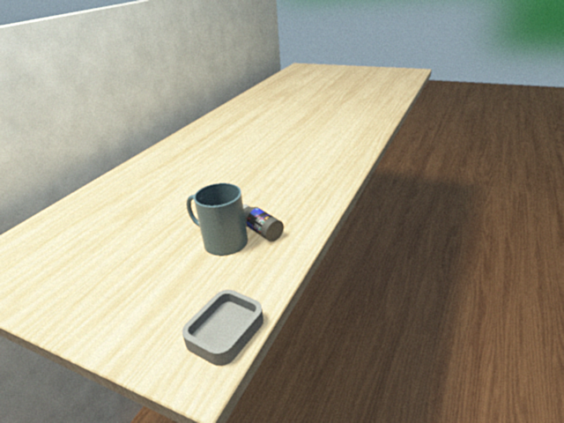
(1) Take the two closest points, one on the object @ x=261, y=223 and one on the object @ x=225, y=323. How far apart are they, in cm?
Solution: 14.4 centimetres
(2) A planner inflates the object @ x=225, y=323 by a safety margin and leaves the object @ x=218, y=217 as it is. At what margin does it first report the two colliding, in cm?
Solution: 11.4 centimetres
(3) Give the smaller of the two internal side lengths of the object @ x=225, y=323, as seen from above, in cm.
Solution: 6.4 centimetres
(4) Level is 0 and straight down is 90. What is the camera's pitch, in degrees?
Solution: 33°
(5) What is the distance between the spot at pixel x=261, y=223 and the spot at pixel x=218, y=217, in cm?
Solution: 8.9 centimetres
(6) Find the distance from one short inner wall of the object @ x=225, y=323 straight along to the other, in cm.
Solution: 8.7 centimetres
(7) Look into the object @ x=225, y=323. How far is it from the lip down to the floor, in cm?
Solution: 1.8 centimetres
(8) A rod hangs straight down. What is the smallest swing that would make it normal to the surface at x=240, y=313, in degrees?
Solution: 0°
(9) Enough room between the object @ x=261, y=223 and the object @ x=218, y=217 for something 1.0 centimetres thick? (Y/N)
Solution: N
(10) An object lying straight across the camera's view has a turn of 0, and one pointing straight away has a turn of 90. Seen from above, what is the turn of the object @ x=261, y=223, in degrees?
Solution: 49°
